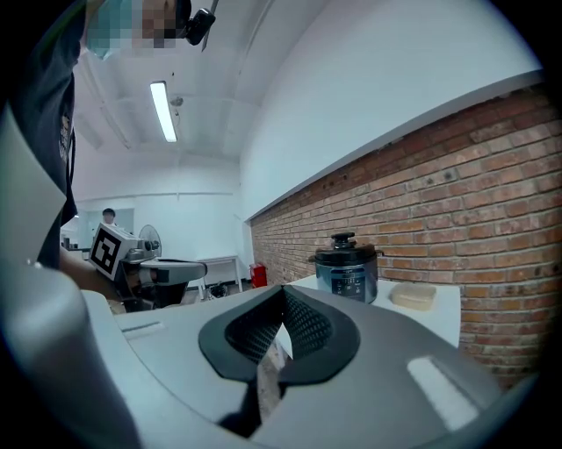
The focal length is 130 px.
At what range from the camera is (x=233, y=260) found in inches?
108.80

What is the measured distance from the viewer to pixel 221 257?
2.530 metres

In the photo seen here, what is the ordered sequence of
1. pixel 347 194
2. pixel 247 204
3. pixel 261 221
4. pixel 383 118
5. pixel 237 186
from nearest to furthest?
pixel 383 118, pixel 347 194, pixel 261 221, pixel 247 204, pixel 237 186

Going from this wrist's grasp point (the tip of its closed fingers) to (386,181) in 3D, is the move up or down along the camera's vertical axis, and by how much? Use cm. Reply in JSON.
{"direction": "up", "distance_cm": 26.0}

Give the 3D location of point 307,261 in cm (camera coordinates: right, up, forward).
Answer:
(23.2, -36.0, 116.5)

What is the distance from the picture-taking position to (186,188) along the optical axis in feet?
8.563

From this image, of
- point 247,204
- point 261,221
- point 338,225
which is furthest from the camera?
point 247,204

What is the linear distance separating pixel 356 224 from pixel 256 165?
167.1cm

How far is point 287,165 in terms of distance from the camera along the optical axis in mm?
1118

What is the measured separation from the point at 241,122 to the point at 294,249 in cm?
249.4

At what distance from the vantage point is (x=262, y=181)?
1.699 metres

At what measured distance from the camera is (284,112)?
1087 mm

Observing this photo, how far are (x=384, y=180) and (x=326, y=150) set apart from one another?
0.368 metres

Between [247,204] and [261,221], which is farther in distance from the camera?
[247,204]

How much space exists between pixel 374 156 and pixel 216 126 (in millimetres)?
2794

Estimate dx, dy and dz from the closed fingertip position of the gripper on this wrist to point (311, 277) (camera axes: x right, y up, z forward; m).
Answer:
(0.199, -0.314, 0.722)

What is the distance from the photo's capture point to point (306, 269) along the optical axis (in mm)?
1192

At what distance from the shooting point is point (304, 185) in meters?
1.026

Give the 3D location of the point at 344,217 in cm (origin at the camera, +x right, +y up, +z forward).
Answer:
(40.1, 2.8, 80.6)

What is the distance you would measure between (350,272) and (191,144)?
361.2 cm

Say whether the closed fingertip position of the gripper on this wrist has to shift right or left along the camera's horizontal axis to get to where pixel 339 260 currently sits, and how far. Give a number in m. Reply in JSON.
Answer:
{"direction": "right", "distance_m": 0.196}

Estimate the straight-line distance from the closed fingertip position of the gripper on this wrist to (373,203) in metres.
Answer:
0.736

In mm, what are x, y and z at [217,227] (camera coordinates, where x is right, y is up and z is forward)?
(-1452, -120, 2791)

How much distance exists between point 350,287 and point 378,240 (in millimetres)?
384

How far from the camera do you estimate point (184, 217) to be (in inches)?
99.18

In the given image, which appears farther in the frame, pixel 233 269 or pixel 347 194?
pixel 233 269

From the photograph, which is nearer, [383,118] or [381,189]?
[383,118]
